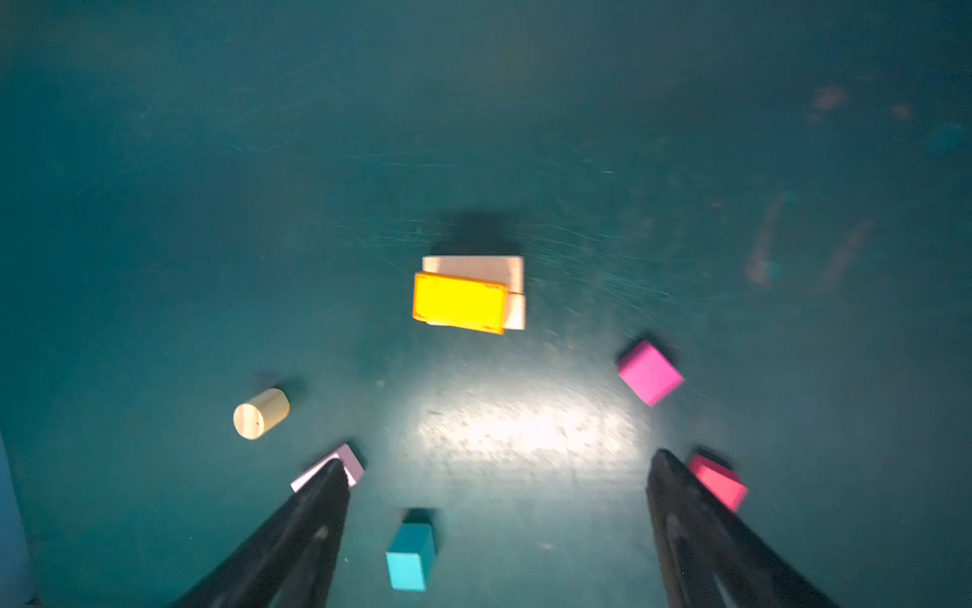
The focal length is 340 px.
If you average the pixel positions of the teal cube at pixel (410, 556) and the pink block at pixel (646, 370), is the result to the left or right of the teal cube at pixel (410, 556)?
right
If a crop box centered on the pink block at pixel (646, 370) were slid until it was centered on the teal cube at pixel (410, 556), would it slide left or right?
left
